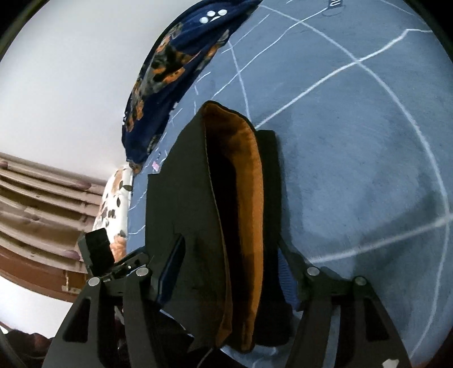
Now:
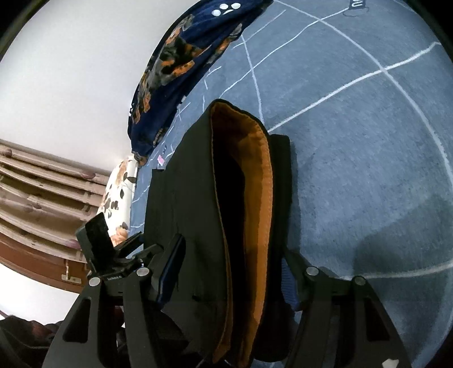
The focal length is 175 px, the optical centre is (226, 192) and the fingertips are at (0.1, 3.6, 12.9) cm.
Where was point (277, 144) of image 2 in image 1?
[263, 138]
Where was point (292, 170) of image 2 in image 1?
[279, 160]
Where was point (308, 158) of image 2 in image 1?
[292, 148]
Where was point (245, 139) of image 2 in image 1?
[234, 136]
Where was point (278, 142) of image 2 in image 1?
[265, 136]
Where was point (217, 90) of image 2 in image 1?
[207, 94]
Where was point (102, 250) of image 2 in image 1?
[100, 257]
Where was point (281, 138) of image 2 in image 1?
[267, 133]
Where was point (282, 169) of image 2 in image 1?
[269, 160]
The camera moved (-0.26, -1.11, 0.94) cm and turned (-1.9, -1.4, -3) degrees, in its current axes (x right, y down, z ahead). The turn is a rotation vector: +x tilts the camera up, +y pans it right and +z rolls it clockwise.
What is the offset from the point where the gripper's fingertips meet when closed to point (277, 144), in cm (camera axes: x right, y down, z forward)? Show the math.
Same point in image 1: (263, 138)
Lens distortion: small
With the camera's turn undone = (263, 138) rotated by (1.9, 1.4, 3) degrees = (271, 133)
Parallax in y = 133 - 144 = -11 px
Pixels from centre = 133 - 192 = -59 px
Depth = (focal length * move down - pixels from centre * move ahead) / parallax = (175 * (-1.11) - (-59) * 0.94) / (-11) = (-194.25 - (-55.46)) / (-11) = -138.79 / (-11) = 12.6 cm
Right of the camera ≈ 3.9 cm
Down from the camera ≈ -3.7 cm
From the fingertips = (right, down, depth) - fingertips = (3.9, -3.7, 12.6) - (0.1, 3.6, 12.9) = (3.8, -7.3, -0.3) cm
Between the fingers? no
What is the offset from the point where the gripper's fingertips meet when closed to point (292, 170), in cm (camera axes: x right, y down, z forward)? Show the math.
Same point in image 1: (279, 160)
Lens distortion: too large to triangulate
Estimated depth ≈ 12.0 cm
Right of the camera ≈ 4.8 cm
Down from the camera ≈ -1.6 cm
From the fingertips = (right, down, depth) - fingertips = (4.8, -1.6, 12.0) - (0.1, 3.6, 12.9) = (4.7, -5.2, -0.9) cm
Between the fingers? no
